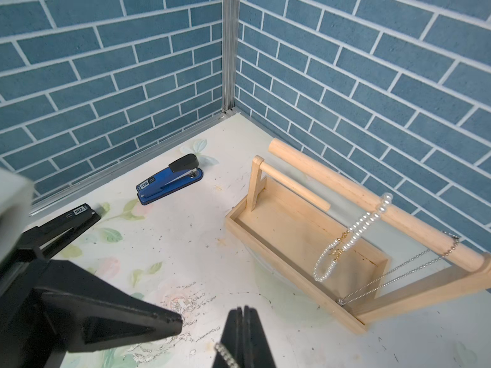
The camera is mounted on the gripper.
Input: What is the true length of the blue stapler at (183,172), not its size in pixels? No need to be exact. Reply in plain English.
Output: 14 centimeters.
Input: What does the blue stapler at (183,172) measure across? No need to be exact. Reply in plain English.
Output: 6 centimeters wide.
